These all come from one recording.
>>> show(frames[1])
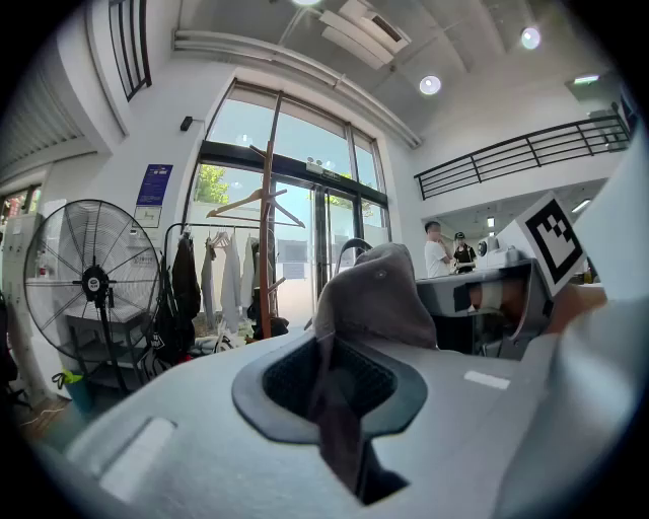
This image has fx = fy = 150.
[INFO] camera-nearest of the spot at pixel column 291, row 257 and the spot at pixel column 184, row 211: the spot at pixel column 184, row 211
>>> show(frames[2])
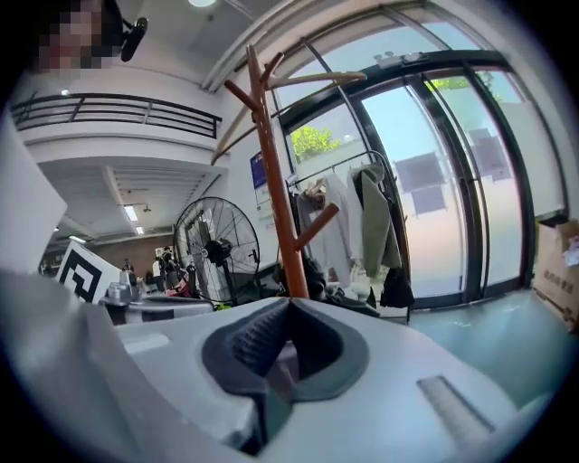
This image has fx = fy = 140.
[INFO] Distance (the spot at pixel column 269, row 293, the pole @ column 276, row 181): 1.4 metres
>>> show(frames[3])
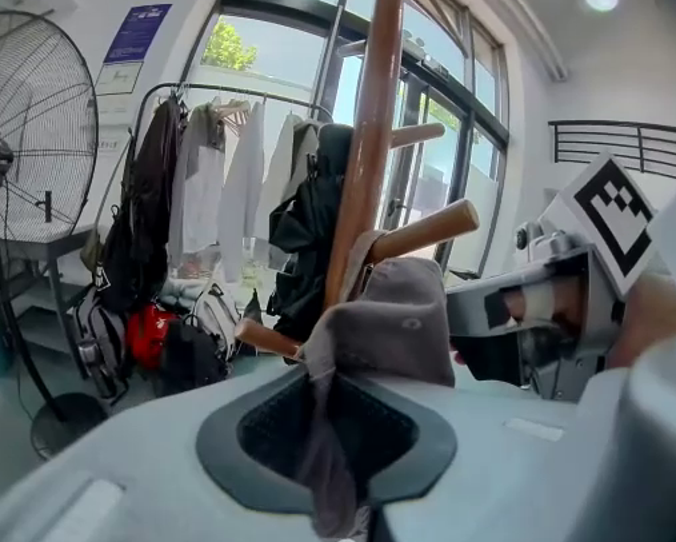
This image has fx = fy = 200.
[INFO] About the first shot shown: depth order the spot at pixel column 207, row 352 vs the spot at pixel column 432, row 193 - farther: the spot at pixel column 432, row 193
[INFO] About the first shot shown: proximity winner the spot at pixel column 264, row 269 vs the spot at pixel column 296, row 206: the spot at pixel column 264, row 269
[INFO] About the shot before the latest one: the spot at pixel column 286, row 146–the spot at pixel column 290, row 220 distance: 1.8 metres
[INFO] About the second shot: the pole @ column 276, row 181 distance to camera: 0.2 metres
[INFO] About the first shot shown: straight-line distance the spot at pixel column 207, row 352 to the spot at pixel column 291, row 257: 1.4 metres
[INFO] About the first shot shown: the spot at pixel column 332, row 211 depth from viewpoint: 2.4 metres
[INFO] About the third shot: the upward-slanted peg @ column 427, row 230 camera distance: 0.1 metres
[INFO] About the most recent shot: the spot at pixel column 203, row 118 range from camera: 0.6 metres
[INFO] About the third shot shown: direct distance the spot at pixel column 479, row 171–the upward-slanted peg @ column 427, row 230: 2.7 metres
